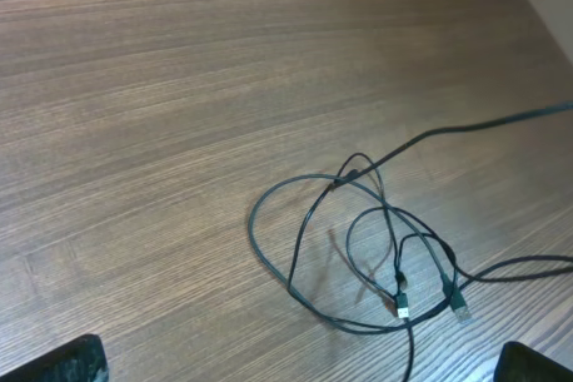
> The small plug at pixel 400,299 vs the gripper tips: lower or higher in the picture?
higher
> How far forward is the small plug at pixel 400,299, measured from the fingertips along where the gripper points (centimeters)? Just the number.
31.5
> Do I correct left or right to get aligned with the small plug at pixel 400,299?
right
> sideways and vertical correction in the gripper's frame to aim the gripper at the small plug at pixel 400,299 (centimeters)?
right: 11.2, down: 22.9
